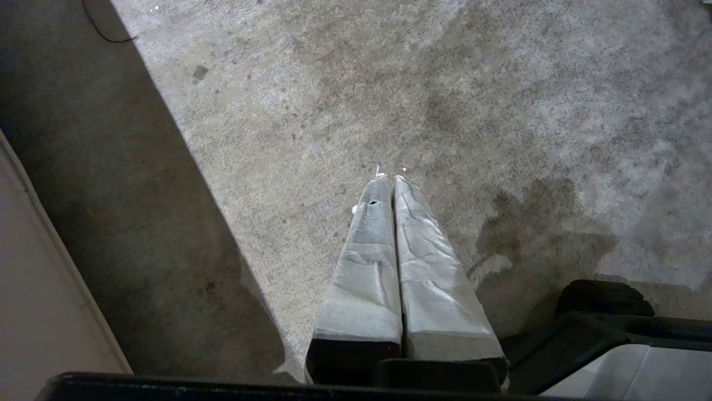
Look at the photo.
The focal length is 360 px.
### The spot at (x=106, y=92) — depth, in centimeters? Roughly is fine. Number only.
54

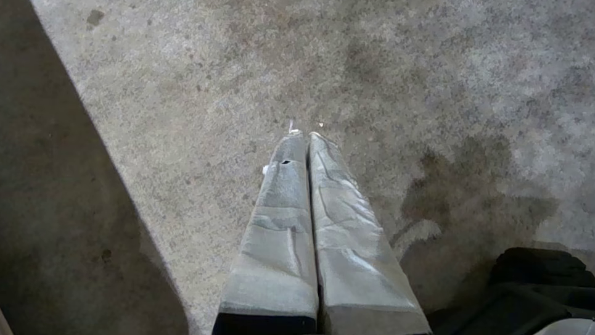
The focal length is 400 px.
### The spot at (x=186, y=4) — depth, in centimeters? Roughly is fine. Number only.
52

